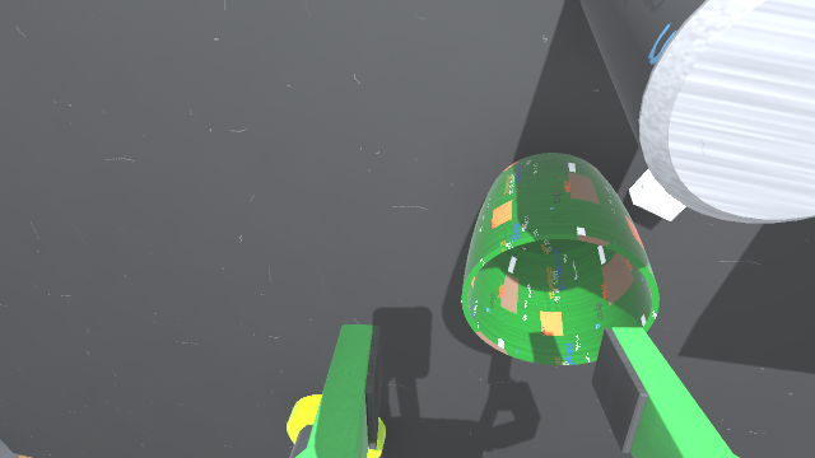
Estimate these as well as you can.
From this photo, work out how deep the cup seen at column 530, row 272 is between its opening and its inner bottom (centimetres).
6.9 cm.

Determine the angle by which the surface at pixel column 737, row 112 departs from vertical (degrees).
90°.

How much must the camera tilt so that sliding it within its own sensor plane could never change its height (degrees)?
40°.

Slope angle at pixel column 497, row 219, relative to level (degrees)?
88°.

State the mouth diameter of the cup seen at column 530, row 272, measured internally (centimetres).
7.3 cm.

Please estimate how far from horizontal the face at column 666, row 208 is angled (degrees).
0°.

